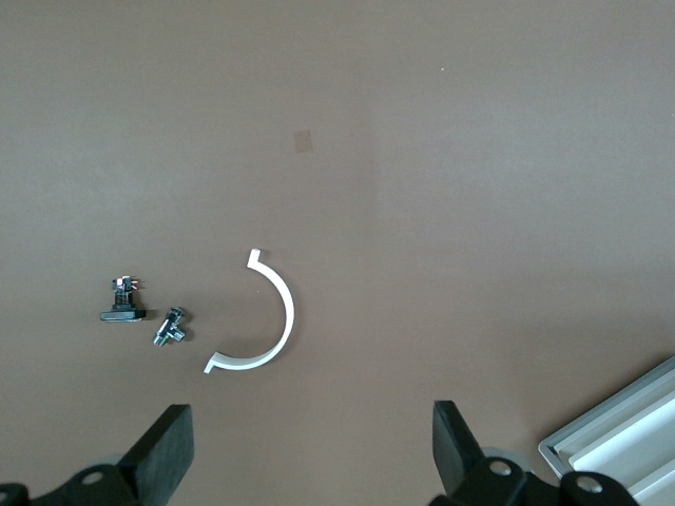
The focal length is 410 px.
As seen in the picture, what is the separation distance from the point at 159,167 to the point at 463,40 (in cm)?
46.1

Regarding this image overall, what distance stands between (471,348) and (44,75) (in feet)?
2.393

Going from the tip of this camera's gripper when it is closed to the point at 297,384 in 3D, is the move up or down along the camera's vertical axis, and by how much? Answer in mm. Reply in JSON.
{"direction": "down", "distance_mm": 128}

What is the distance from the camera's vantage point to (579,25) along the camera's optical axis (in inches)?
21.61

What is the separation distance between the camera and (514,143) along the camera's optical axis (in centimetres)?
56.8

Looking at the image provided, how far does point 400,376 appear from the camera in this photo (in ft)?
1.994

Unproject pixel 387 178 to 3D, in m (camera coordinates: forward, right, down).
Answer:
(0.579, 0.066, -0.112)

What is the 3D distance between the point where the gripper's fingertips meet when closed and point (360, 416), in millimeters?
488

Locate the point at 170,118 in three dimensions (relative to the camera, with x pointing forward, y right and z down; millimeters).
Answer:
(578, -242, -198)

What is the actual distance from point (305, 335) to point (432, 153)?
0.321m

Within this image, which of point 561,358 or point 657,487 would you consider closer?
point 657,487

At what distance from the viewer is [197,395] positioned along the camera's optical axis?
620mm

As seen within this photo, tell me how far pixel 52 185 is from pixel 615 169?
807mm

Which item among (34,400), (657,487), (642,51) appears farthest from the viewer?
(34,400)

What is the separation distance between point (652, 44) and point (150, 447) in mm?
727

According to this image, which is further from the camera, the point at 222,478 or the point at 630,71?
the point at 222,478

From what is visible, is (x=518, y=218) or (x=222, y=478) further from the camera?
(x=222, y=478)

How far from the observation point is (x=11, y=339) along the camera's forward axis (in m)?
0.619

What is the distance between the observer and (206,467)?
631mm

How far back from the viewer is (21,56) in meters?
0.575

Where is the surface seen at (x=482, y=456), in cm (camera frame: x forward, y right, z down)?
(11.6, 4.0, 5.7)

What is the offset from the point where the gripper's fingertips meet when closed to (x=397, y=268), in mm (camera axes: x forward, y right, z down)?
(427, 92, -47)

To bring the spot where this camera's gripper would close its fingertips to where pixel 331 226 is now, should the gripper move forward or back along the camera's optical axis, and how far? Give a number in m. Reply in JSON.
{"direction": "forward", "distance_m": 0.424}

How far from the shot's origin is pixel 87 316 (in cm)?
61.2

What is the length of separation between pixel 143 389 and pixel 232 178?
0.349m

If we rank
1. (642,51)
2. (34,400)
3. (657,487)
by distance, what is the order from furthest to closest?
1. (34,400)
2. (642,51)
3. (657,487)

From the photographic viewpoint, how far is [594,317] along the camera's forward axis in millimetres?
589
